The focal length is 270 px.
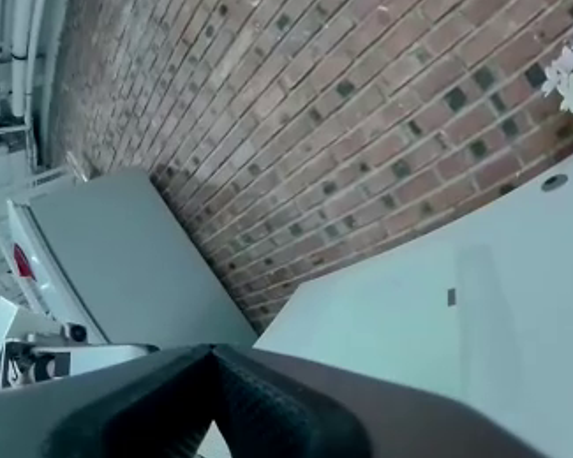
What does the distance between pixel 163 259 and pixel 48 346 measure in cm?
81.3

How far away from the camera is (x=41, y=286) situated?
70.7cm

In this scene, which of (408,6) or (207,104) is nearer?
(408,6)

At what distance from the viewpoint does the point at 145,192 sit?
38.46 inches

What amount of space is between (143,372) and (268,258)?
2.985 ft

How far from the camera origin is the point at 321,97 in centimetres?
66.4

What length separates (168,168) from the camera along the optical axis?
1.029 m

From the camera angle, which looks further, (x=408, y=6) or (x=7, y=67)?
(x=7, y=67)

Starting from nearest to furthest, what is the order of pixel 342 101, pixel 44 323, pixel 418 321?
pixel 44 323 → pixel 418 321 → pixel 342 101

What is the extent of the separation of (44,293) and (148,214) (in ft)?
1.706

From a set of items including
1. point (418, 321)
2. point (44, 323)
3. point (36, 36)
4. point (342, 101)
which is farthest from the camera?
point (36, 36)

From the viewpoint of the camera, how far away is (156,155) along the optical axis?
1.027 meters

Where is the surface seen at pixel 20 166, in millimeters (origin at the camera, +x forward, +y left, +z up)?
(1515, 2222, 530)

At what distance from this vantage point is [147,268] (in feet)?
2.834

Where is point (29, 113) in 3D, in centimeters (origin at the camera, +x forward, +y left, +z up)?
(116.0, 167.8, 79.0)

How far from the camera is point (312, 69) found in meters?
0.639

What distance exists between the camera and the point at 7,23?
66.3 cm

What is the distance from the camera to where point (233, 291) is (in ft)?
3.862

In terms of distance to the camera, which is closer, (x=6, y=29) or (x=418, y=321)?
(x=418, y=321)

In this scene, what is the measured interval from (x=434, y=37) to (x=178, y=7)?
0.761 metres

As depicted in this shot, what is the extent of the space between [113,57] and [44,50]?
0.825m

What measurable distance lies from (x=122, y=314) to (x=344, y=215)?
2.480ft

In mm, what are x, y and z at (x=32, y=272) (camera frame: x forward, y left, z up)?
(688, 902, -178)
